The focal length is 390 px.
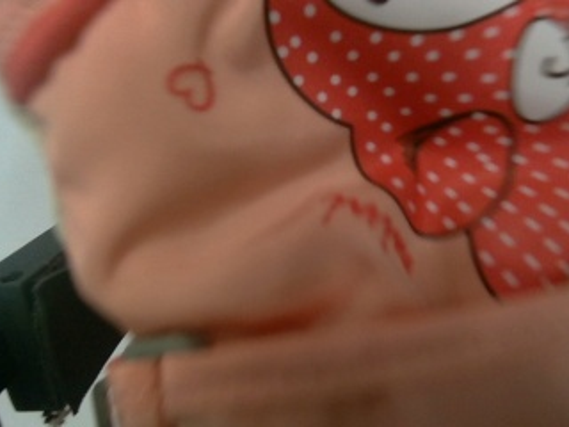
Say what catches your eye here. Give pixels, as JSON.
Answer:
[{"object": "glove", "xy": [370, 194]}]

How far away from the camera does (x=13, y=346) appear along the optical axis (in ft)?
0.210

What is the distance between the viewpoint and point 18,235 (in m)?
0.132

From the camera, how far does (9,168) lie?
0.136 meters

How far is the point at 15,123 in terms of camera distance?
0.453 feet

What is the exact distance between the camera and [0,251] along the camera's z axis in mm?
132
